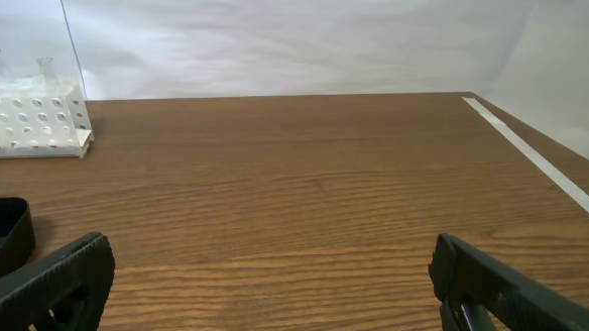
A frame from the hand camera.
gripper approach offset of the perforated white block ... 10.4 inches.
the perforated white block sideways correction ... Left: 13.4 inches.
